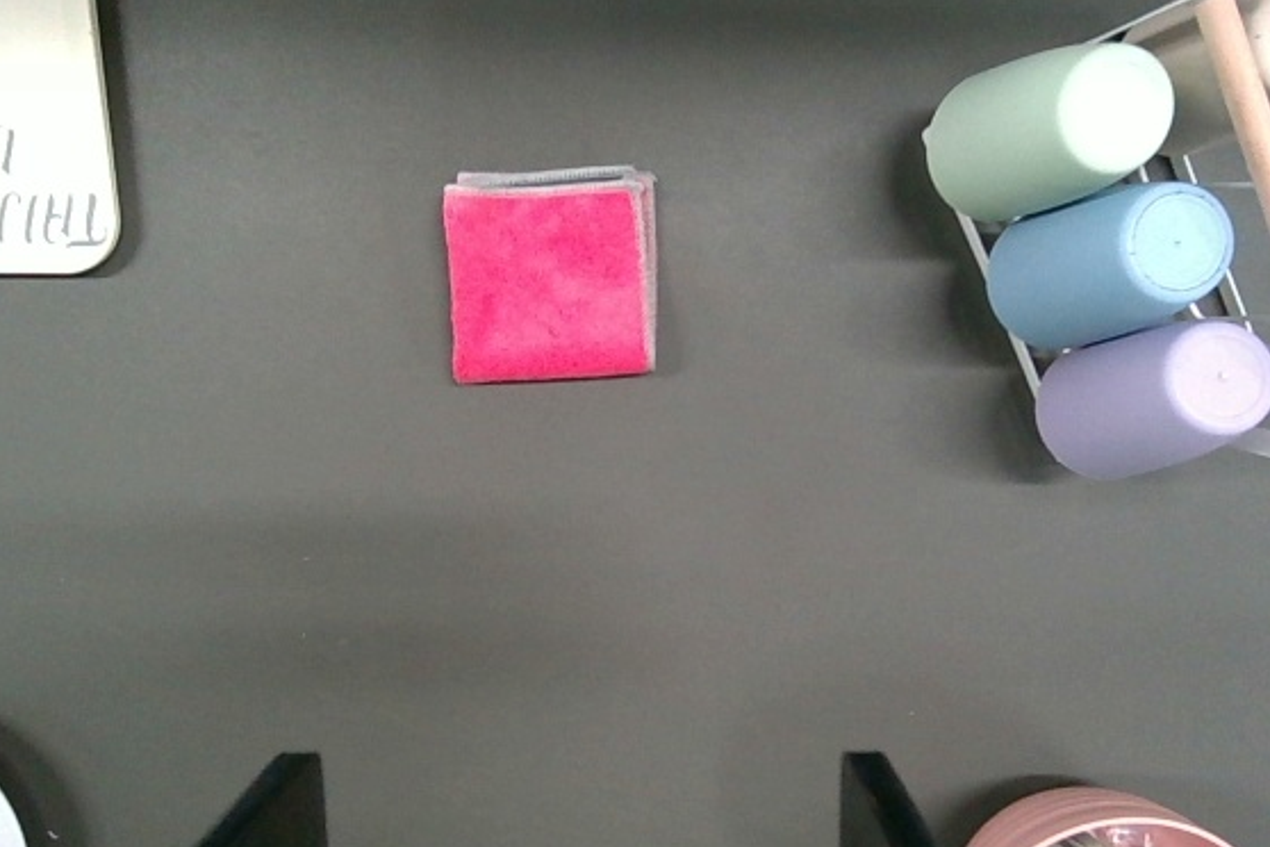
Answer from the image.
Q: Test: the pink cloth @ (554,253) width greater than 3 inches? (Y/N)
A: Y
